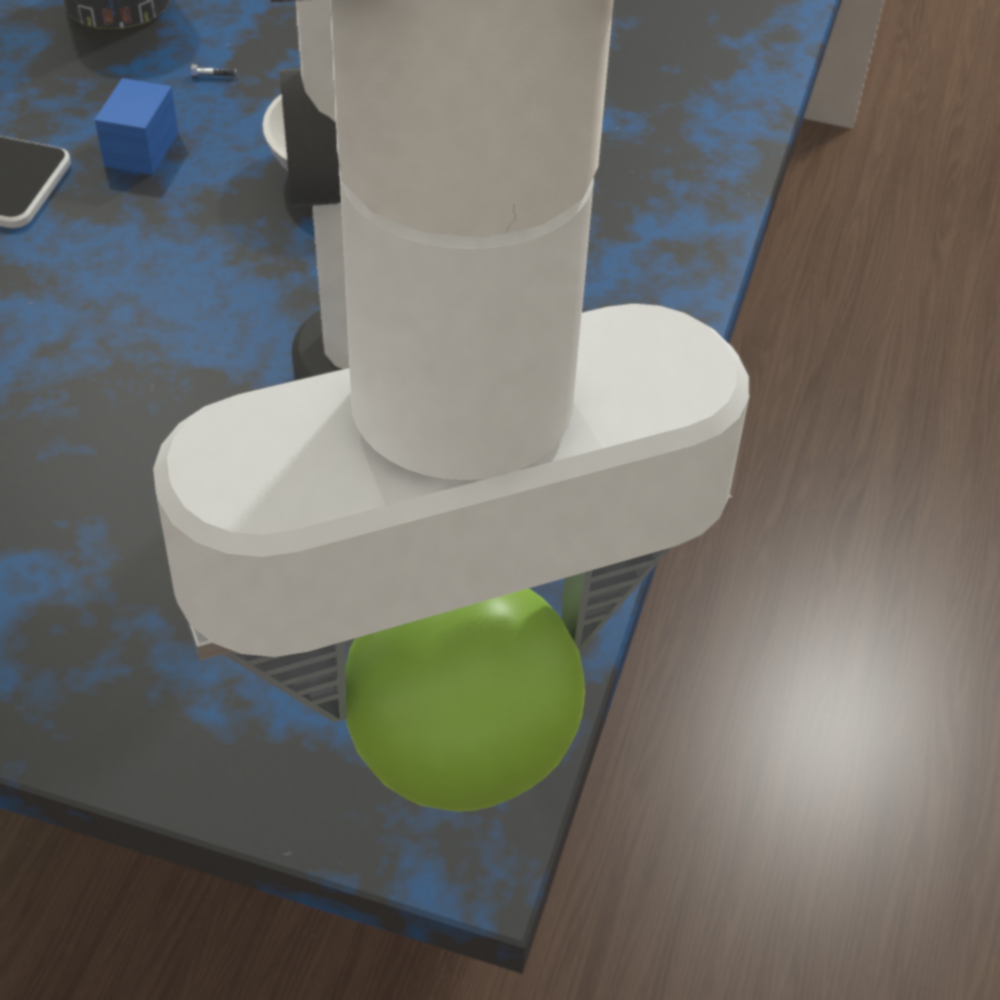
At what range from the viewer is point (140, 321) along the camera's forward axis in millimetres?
915

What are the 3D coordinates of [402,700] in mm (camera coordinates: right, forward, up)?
(-24, 383, -49)

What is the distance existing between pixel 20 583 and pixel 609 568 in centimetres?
47.5

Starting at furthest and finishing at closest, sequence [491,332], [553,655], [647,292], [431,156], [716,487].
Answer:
[647,292], [553,655], [716,487], [491,332], [431,156]

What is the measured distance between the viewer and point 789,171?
201.9 cm

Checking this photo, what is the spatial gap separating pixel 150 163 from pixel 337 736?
43.7cm

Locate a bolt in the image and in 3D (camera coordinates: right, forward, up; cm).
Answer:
[210,72], at (-19.5, 106.7, 28.8)

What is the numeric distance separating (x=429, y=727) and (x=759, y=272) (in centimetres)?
158.0

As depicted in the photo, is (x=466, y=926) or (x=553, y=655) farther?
(x=466, y=926)

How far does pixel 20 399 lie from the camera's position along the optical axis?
2.861ft

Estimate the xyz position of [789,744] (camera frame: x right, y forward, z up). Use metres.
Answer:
(0.268, 1.464, -0.226)

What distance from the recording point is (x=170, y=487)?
326mm

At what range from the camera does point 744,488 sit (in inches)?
65.65

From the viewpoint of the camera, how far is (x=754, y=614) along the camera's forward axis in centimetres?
156.0

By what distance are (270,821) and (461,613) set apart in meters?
0.353

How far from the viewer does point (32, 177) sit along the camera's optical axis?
984mm

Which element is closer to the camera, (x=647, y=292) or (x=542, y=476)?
(x=542, y=476)

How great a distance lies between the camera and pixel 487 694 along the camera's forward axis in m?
0.381
